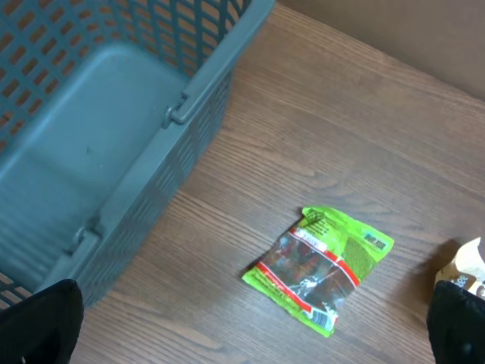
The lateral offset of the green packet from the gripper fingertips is 93mm to the right.
